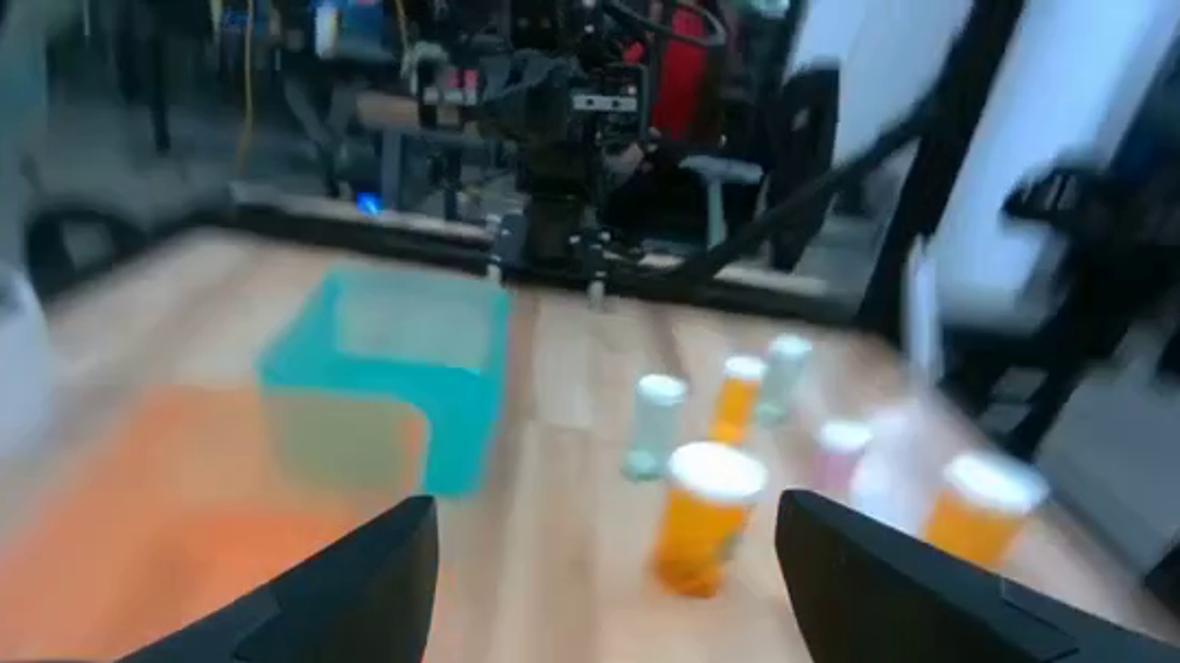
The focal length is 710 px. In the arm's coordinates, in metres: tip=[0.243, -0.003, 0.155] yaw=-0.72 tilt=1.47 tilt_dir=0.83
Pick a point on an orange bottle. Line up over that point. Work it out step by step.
Orange bottle: pixel (710, 515)
Spot straight below the gripper: below the image
Gap right in the image ~ 0.092 m
Gap up in the image ~ 0.187 m
Image right, in the arm's axes = (cos(yaw), sin(yaw)) = (cos(-0.72), sin(-0.72)) = (0.752, -0.659)
Image up, in the arm's axes = (-sin(yaw), cos(yaw)) = (0.659, 0.752)
Move = gap right * image right + gap up * image up = 0.092 * (0.752, -0.659) + 0.187 * (0.659, 0.752) = (0.192, 0.080) m
Target = tip + move = (0.243, -0.003) + (0.192, 0.080) = (0.435, 0.077) m
Length of the move = sqrt(0.192**2 + 0.080**2) = 0.208 m
Lined up already (within 0.02 m)? 0.208 >= 0.02, so no
